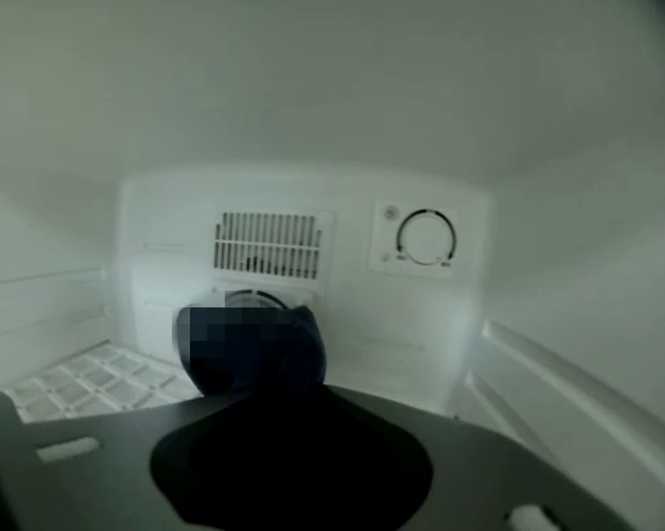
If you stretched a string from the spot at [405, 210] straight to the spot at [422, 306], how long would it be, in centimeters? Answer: About 7.2 cm apart.
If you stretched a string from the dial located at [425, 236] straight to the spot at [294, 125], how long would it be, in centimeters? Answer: About 12.0 cm apart.
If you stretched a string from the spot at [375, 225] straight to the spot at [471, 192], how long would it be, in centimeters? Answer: About 7.6 cm apart.
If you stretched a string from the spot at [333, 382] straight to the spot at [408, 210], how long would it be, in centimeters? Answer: About 14.8 cm apart.
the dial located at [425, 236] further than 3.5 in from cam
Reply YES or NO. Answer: YES
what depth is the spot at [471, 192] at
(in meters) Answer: I'd estimate 0.141 m.
